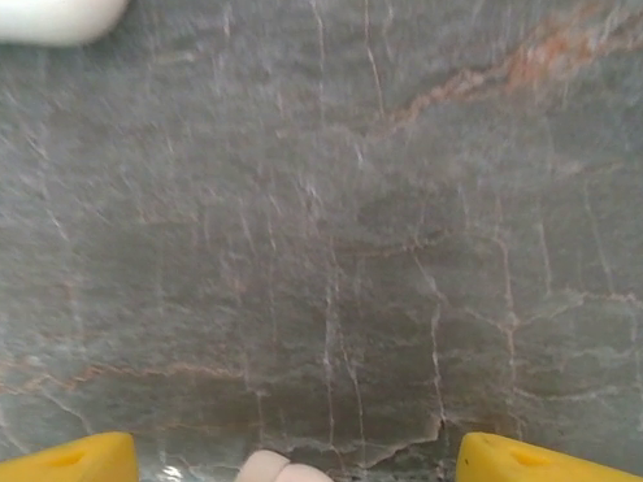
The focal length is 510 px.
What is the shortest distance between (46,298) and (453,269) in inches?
3.53

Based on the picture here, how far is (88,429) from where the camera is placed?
11.1 centimetres

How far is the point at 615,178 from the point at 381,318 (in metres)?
0.05

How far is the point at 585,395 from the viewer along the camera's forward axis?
0.321ft

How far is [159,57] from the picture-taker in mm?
108

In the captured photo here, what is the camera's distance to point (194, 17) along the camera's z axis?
4.20 inches

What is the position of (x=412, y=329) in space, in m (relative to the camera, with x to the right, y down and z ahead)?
(0.018, 0.018, 0.102)

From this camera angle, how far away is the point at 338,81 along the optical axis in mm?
103

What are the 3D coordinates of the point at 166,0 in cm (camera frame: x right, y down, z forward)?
(-3.3, -5.1, 10.7)

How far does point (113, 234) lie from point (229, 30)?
50 millimetres

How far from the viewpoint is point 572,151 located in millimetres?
98

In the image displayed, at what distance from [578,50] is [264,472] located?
100mm

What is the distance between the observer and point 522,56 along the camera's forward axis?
3.89 inches

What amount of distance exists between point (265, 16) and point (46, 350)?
0.289 ft

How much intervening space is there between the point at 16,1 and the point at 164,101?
3.2cm

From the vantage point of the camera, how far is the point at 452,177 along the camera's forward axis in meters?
0.10

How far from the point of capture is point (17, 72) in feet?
0.37

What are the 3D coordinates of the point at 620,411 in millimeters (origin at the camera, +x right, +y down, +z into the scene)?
(57, 32, 97)
